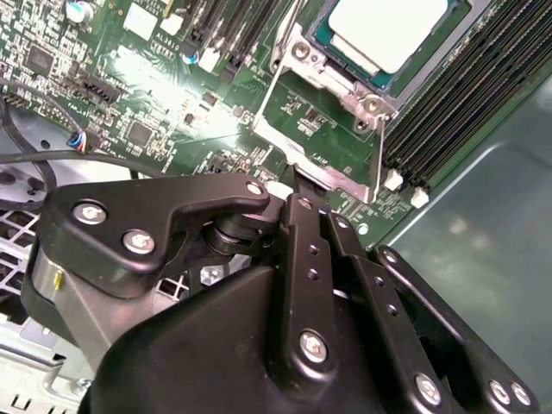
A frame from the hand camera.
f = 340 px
Q: which is nearer, the spot at pixel x=105, y=223 or the spot at pixel x=414, y=244
Use a full sentence.
A: Looking at the spot at pixel x=105, y=223 and the spot at pixel x=414, y=244, what sits nearer the lens is the spot at pixel x=105, y=223.
Q: In this picture, how far from the camera is the spot at pixel x=75, y=267? Use a full sentence.
A: The spot at pixel x=75, y=267 has a depth from the camera of 68 mm.
Q: I want to know how far the spot at pixel x=105, y=223 is from the spot at pixel x=75, y=267. Use a full sentence.
A: Measured point to point, the spot at pixel x=105, y=223 and the spot at pixel x=75, y=267 are 10 mm apart.
